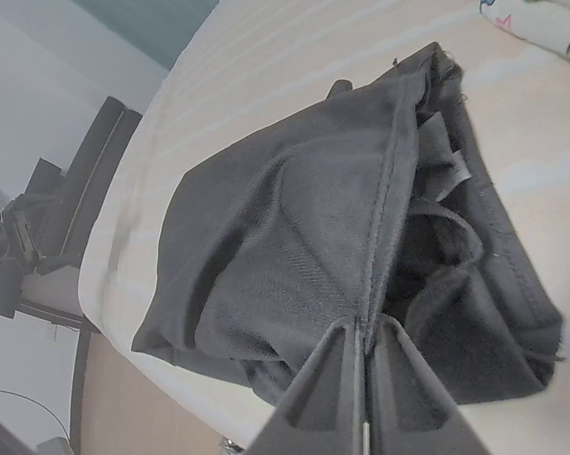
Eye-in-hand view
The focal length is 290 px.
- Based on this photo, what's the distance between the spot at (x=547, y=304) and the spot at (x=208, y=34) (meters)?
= 0.946
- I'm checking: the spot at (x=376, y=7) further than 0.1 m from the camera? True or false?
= True
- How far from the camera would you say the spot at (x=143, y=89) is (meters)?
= 2.078
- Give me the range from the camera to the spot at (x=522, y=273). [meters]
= 0.096
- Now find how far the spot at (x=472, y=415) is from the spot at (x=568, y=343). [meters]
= 0.049
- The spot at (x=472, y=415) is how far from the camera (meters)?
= 0.097
